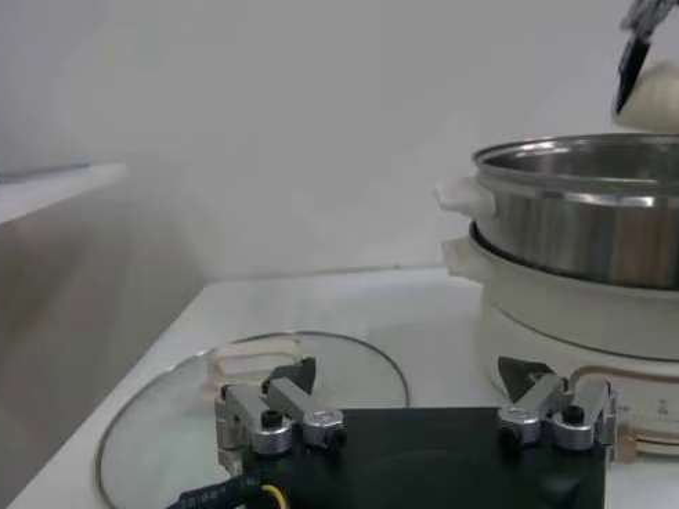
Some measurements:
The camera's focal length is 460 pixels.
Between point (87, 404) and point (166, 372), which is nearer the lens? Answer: point (166, 372)
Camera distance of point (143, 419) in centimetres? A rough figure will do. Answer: 46
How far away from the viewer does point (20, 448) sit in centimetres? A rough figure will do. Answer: 95
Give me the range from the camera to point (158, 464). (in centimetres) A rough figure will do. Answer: 40
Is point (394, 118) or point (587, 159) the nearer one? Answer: point (587, 159)
